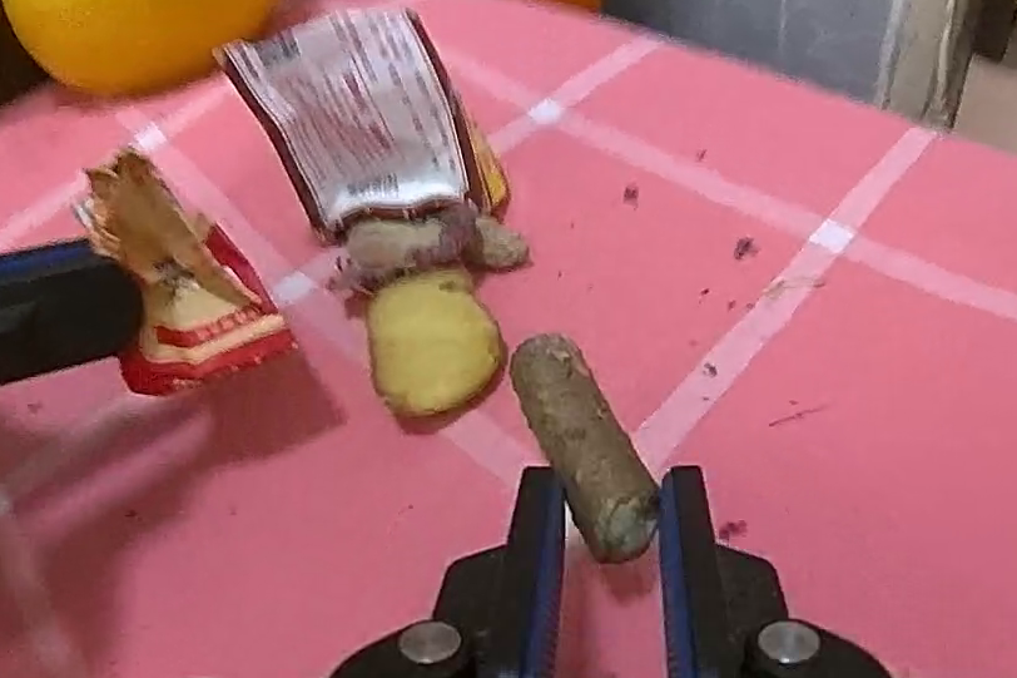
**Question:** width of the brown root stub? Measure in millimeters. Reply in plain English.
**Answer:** 12 millimetres or so.

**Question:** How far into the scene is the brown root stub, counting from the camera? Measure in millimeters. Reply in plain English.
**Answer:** That's 114 millimetres.

